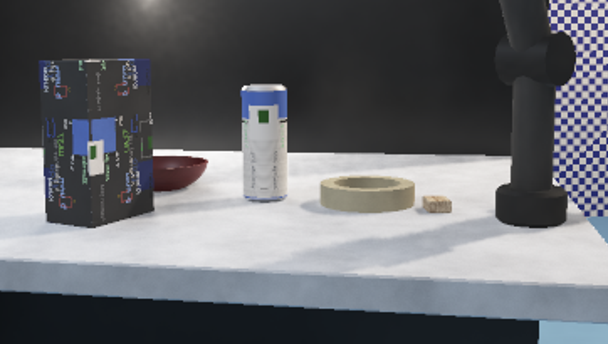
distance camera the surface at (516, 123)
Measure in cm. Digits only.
83.0
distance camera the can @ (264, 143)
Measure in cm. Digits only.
94.0
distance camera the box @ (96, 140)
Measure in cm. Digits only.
81.7
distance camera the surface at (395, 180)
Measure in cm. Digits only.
96.2
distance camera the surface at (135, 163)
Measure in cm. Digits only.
87.3
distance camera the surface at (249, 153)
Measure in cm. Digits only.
94.8
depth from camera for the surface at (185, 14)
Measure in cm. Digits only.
138.6
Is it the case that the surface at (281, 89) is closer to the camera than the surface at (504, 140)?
Yes.
